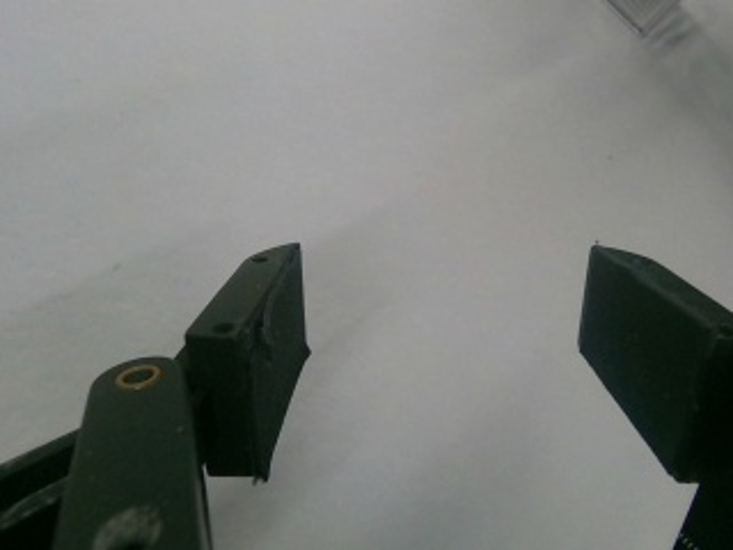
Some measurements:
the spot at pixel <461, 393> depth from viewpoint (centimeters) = 17
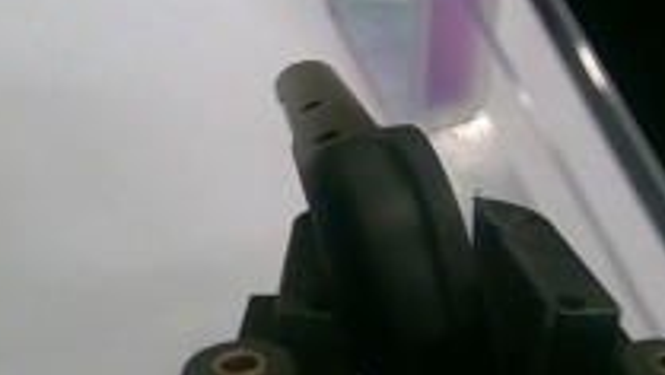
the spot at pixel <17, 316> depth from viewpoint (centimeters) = 20
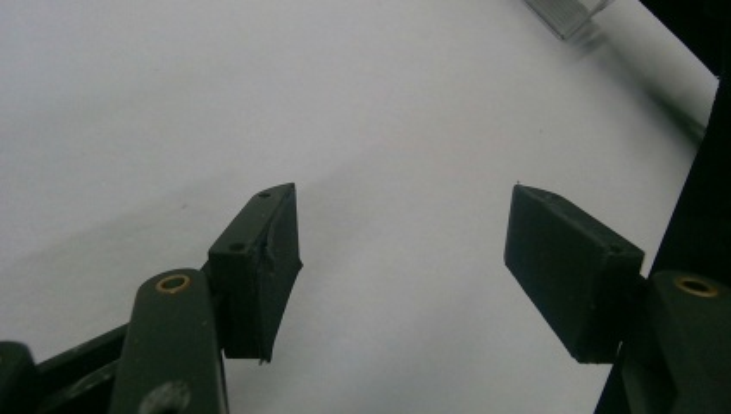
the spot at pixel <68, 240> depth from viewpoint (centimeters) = 12
